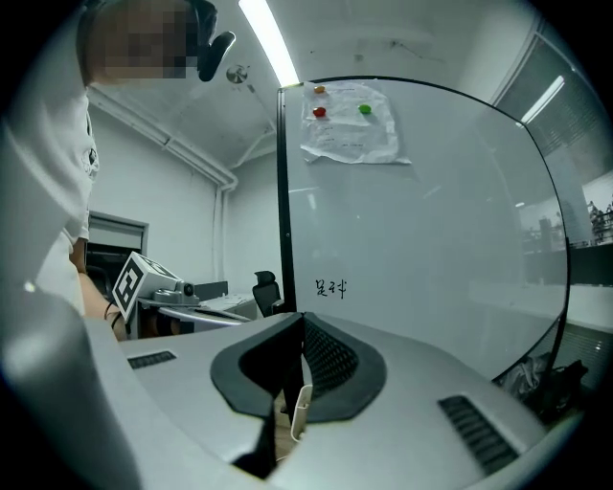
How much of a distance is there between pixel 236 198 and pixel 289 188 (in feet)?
8.991

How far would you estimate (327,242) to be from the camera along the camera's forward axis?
0.762 feet

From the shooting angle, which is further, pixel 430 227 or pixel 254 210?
pixel 254 210

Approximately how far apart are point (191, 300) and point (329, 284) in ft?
0.683

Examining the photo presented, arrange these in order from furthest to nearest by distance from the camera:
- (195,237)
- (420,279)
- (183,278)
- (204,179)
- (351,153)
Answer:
(204,179) > (195,237) > (183,278) > (351,153) > (420,279)

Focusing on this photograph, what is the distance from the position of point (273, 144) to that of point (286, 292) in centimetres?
285.9

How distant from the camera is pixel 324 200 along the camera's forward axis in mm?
241

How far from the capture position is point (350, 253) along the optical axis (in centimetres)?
22.4

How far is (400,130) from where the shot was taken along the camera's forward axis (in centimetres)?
22.6

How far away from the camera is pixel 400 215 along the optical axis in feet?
0.702

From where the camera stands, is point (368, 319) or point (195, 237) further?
point (195, 237)

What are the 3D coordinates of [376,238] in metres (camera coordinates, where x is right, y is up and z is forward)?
(0.113, 0.006, 0.218)

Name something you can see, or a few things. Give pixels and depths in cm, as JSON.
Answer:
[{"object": "paper", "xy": [349, 124], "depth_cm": 24.9}, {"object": "whiteboard", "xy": [422, 238], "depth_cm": 20.3}]

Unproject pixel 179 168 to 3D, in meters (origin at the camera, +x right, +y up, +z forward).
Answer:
(-1.918, 1.114, 1.634)

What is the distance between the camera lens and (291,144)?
26.7 cm

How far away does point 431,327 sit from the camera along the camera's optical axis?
182mm

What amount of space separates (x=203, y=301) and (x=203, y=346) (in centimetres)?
225.6

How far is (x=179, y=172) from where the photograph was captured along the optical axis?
163.9 cm
